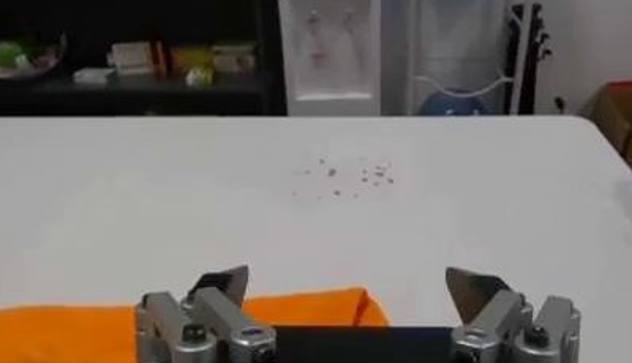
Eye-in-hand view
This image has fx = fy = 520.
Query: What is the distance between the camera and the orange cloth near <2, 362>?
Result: 15.4 in from the camera.
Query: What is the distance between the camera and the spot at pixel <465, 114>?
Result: 67.6 in from the camera.
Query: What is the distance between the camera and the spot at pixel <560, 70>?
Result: 74.7 in from the camera.
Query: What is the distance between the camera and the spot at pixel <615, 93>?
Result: 72.9 in from the camera.
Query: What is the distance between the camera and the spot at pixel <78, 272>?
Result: 18.9 in from the camera.
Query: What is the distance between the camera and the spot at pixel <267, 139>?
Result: 26.7 in from the camera.
